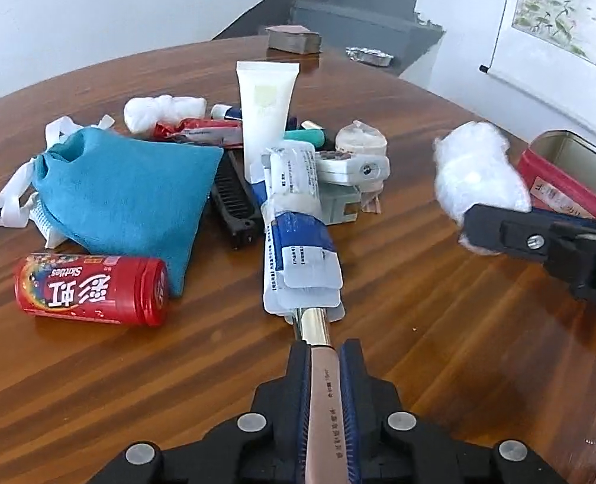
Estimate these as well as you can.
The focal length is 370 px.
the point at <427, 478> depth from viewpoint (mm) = 56
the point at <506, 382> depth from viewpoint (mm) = 161
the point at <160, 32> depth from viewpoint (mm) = 1561
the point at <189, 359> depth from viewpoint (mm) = 166
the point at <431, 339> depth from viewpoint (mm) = 183
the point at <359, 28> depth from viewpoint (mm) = 1477
